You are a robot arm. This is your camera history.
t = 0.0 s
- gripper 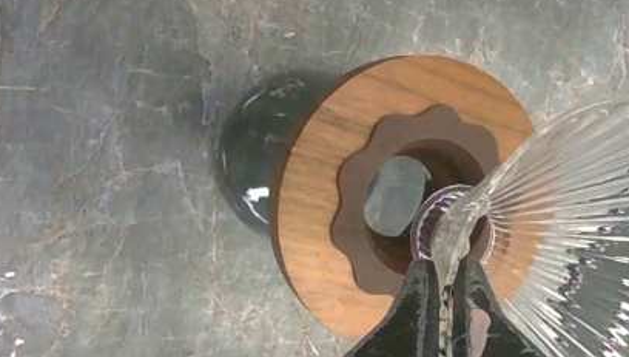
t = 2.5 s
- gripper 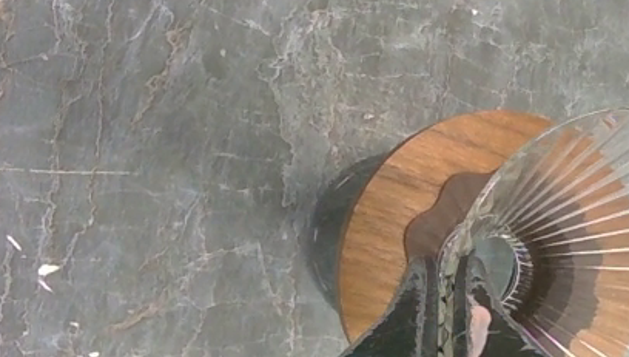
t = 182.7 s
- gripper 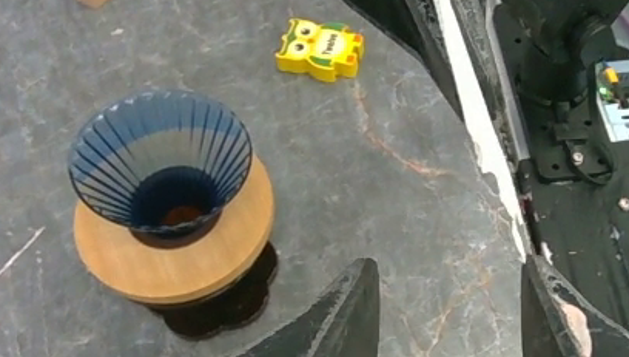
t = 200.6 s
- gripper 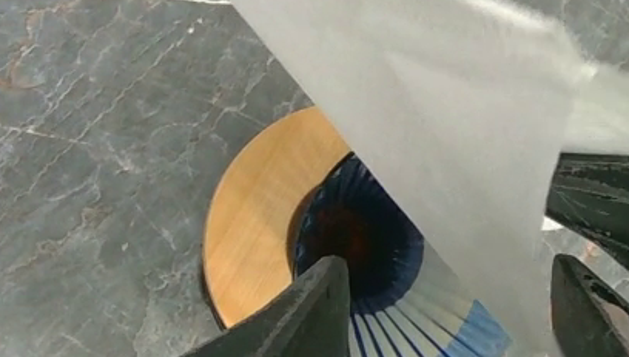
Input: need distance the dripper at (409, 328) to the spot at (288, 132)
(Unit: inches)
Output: about 4 inches
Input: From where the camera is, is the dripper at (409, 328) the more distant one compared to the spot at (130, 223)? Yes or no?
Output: no
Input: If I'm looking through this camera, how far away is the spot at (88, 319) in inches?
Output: about 14 inches
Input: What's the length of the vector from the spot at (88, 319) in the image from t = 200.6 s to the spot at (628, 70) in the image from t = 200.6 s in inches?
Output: about 14 inches
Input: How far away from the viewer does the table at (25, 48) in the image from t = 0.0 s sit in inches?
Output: about 12 inches
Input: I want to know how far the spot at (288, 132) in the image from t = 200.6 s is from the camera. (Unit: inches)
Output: about 11 inches
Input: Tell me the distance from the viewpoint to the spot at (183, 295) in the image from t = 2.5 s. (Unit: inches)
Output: about 13 inches
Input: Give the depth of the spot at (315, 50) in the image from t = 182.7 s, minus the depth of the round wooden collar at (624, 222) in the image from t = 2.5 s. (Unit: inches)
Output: 17 inches
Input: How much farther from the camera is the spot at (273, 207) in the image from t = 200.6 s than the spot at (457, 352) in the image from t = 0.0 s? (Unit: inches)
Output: 7 inches
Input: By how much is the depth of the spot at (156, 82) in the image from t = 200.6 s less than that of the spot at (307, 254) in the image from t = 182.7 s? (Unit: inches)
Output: 6 inches
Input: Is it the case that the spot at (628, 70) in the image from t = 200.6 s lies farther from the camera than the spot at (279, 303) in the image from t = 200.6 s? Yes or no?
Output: yes
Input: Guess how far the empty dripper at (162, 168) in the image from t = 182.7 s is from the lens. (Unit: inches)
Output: about 18 inches
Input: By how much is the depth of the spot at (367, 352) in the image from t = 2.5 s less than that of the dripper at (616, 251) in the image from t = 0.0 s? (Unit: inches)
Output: 4 inches
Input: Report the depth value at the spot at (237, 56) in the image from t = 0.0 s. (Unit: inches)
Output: about 13 inches
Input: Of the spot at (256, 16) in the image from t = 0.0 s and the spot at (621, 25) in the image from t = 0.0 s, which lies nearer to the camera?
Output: the spot at (256, 16) in the image from t = 0.0 s
